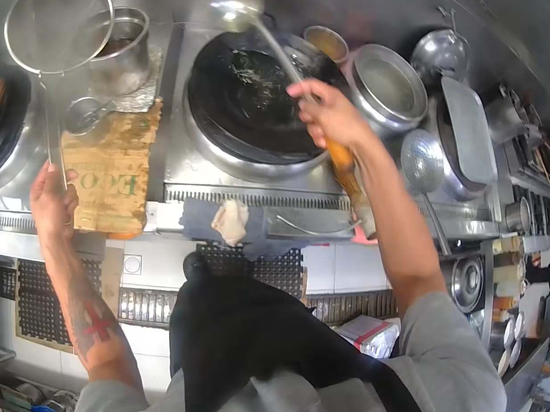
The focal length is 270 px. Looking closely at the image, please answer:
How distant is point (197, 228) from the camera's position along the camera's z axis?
667 mm

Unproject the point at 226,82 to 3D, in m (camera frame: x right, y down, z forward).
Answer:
(-0.122, -0.345, 0.696)

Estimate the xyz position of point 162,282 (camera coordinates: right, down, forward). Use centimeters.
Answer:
(-58.4, 41.1, 131.8)

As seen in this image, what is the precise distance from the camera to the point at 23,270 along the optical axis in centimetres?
111.3

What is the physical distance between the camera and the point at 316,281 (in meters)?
1.565

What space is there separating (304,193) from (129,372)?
2.327 ft

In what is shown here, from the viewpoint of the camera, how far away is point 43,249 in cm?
28.7

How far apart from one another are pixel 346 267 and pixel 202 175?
1.147 m

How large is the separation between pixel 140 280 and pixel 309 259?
95.1 cm

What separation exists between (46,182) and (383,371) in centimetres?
51.3

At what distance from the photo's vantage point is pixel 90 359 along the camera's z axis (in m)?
0.296

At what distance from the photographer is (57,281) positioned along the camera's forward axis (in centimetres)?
29.5

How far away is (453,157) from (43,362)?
2421 millimetres

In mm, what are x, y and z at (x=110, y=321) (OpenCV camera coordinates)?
(-253, 187, 347)

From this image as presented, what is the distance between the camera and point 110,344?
325 mm

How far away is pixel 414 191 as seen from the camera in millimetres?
910

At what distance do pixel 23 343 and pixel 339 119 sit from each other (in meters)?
1.988

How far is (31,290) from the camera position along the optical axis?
3.649 ft
